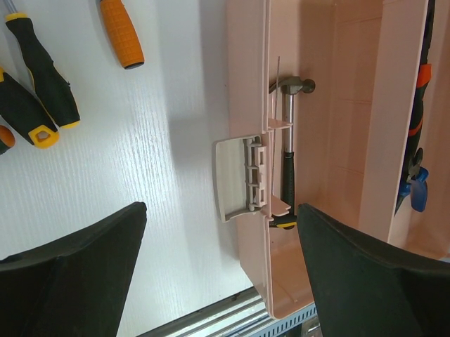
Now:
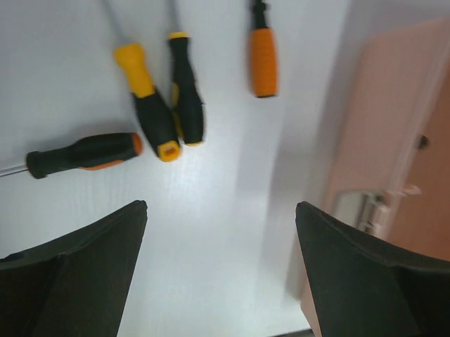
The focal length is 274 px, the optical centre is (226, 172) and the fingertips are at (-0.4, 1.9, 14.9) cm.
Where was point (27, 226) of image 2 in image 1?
out of view
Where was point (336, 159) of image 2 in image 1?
[230, 116]
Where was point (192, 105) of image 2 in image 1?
[52, 86]
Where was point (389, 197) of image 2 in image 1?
[264, 137]
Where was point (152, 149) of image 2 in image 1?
[24, 138]
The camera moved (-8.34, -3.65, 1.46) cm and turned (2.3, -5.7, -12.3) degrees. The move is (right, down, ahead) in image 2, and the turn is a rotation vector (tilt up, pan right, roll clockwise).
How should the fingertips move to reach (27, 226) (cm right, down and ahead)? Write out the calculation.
Same point in image 1: out of view, so can't triangulate
Depth by eye ~ 26.6 cm
Right of the camera ~ -19.7 cm
Down from the camera ~ 5.3 cm
From the fingertips = (right, down, depth) - fingertips = (-19.7, 5.3, 26.6) - (-0.4, 1.9, 14.9) = (-19.3, 3.4, 11.7) cm
Between the fingers? no
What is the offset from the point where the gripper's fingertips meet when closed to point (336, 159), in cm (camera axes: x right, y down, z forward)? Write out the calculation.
Same point in image 1: (230, 116)
Lens distortion: small
With the camera's turn undone = (230, 116) rotated by (-2.3, 5.7, 12.3) degrees = (268, 132)
Disparity in x = 268 - 336 = -68 px
Pixels from centre = 268 - 226 = 42 px
Depth = (focal length * move right - pixels from centre * move ahead) / disparity = (274 * (-8.34) - 42 * 1.46) / (-68) = (-2285.16 - 61.32) / (-68) = -2346.48 / (-68) = 34.5 cm
Right of the camera ~ 13.9 cm
Down from the camera ~ -1.8 cm
From the fingertips = (right, down, depth) - fingertips = (13.9, -1.8, 34.5) - (-0.4, 1.9, 14.9) = (14.3, -3.7, 19.6) cm
Between the fingers? no
